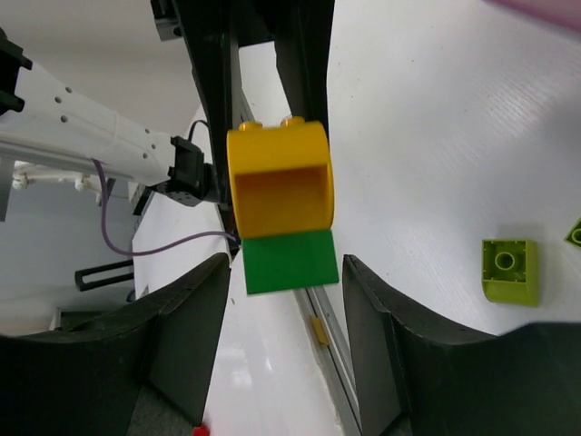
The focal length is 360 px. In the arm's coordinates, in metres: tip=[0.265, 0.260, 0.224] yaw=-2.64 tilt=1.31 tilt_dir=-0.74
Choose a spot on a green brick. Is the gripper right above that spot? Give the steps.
Green brick: pixel (295, 261)
Where the gripper would land: (483, 286)
Gap right in the image ≈ 0.025 m (measured parallel to the ground, though from here the point appears left of the landing spot)
Gap up in the image ≈ -0.005 m (measured parallel to the ground, though from here the point appears above the landing spot)
Image right, in the arm's axes = (cos(yaw), sin(yaw)) = (cos(-2.64), sin(-2.64)) = (-0.877, -0.481)
Image up, in the arm's axes = (-sin(yaw), cos(yaw)) = (0.481, -0.877)
Move = gap right × image right + gap up × image up = 0.025 × (-0.877, -0.481) + (-0.005) × (0.481, -0.877) = (-0.024, -0.008) m
New position = tip + move = (0.265, 0.260) + (-0.024, -0.008) = (0.241, 0.252) m
Length of the move = √((-0.024)² + (-0.008)²) = 0.025 m
Lined up (within 0.02 m)? 0.025 ≥ 0.02, so no
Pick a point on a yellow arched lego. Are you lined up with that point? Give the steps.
Yellow arched lego: pixel (279, 165)
Where the gripper would land: (483, 286)
Gap right in the image ≈ 0.036 m (measured parallel to the ground, though from here the point appears left of the landing spot)
Gap up in the image ≈ 0.022 m
Image right, in the arm's axes = (cos(yaw), sin(yaw)) = (cos(-2.64), sin(-2.64)) = (-0.877, -0.481)
Image up, in the arm's axes = (-sin(yaw), cos(yaw)) = (0.481, -0.877)
Move = gap right × image right + gap up × image up = 0.036 × (-0.877, -0.481) + 0.022 × (0.481, -0.877) = (-0.021, -0.037) m
New position = tip + move = (0.265, 0.260) + (-0.021, -0.037) = (0.244, 0.223) m
Length of the move = √((-0.021)² + (-0.037)²) = 0.043 m
Lined up (within 0.02 m)? 0.043 ≥ 0.02, so no
